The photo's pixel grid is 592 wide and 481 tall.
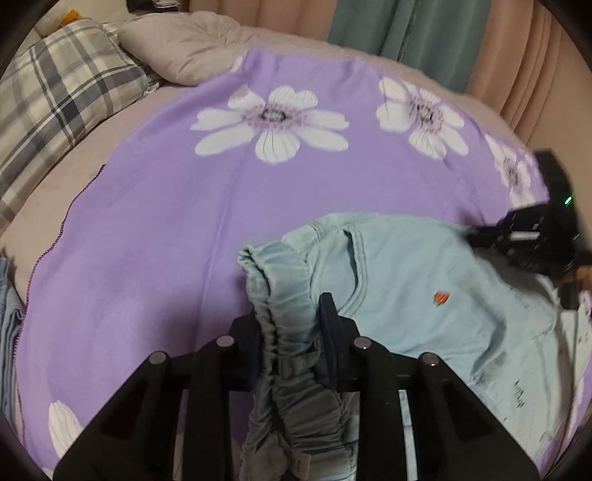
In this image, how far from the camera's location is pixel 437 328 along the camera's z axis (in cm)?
14.7

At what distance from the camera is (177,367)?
0.218ft

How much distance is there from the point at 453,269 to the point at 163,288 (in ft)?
0.813

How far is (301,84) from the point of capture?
360 mm

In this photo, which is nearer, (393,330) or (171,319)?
(171,319)

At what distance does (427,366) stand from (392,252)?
12.9cm

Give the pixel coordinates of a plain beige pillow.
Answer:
[189,48]

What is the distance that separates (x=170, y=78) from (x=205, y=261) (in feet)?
1.599

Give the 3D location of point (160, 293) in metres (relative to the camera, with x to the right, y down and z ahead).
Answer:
(-0.090, 0.034, 0.127)

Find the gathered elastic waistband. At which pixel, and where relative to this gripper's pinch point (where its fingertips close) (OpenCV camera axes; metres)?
[285,296], offset (-0.005, -0.008, -0.023)

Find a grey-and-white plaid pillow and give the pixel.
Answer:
(55, 93)

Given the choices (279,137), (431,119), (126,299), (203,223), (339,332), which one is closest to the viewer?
(339,332)

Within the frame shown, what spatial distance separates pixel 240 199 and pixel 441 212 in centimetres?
22.6

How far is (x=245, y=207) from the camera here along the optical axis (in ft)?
0.605

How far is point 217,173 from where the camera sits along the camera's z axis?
20.6 centimetres

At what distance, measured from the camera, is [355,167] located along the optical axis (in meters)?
0.251

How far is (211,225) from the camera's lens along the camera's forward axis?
0.551ft

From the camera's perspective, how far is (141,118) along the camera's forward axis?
0.276 metres

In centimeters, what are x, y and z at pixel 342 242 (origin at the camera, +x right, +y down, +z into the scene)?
(3.5, 0.0, 17.4)

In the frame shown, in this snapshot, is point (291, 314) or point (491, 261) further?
point (491, 261)
